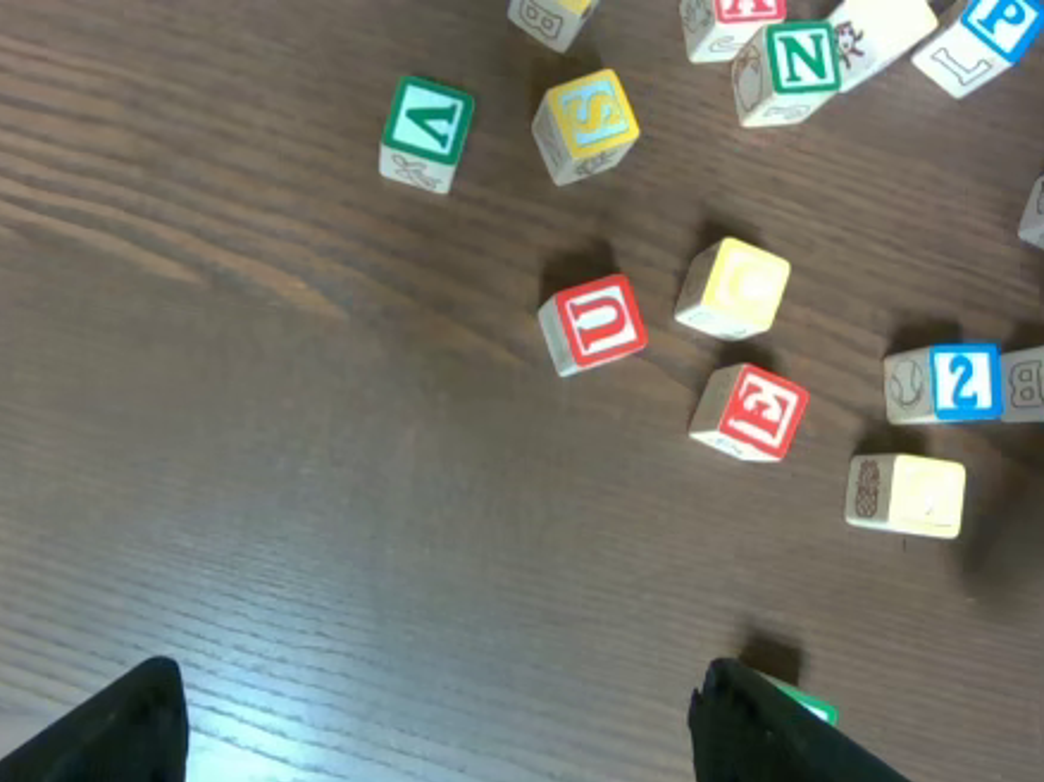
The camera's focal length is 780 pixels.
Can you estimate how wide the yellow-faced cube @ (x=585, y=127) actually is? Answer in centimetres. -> roughly 3.7 cm
